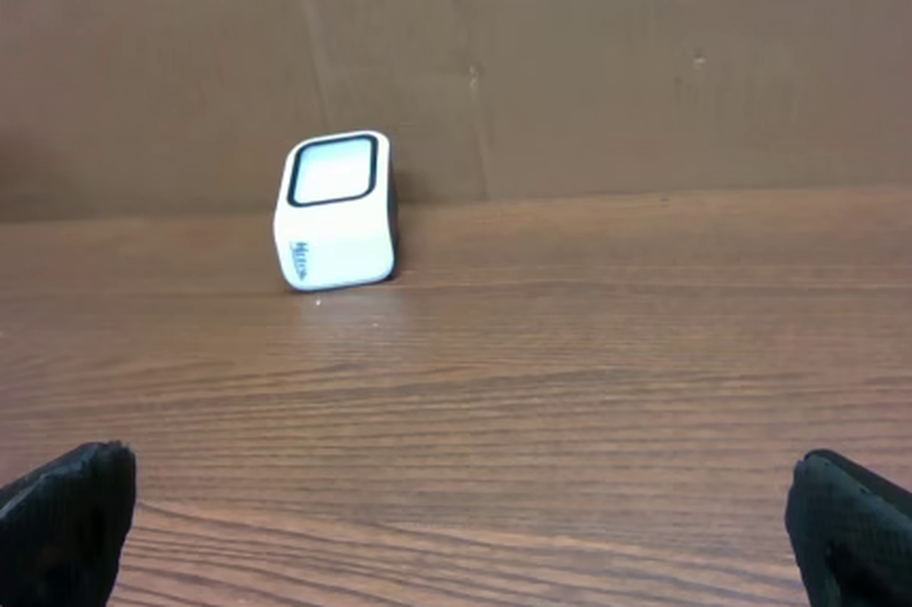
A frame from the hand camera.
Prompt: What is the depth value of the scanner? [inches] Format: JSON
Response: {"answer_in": 20.4}

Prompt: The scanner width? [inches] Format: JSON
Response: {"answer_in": 3.7}

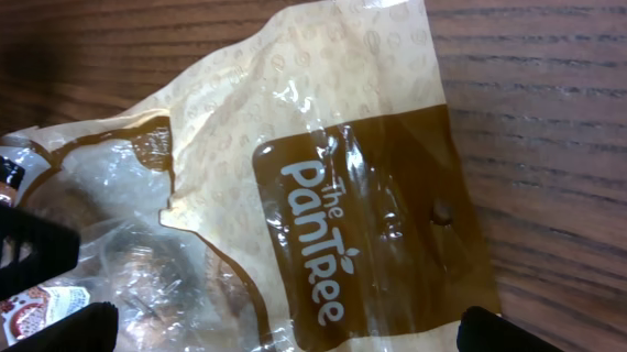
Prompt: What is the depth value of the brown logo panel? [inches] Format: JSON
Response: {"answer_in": 4.8}

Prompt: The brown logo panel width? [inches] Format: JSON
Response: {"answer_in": 2.7}

